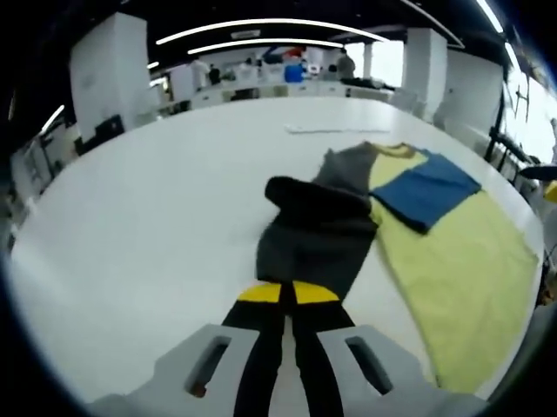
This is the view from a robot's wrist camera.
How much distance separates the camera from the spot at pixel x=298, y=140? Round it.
approximately 36 cm
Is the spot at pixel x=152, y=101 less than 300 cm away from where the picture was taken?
yes
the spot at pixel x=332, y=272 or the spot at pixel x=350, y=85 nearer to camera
the spot at pixel x=332, y=272
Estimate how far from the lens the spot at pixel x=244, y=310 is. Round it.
approximately 8 cm
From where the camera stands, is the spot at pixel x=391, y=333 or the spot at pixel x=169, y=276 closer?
the spot at pixel x=391, y=333
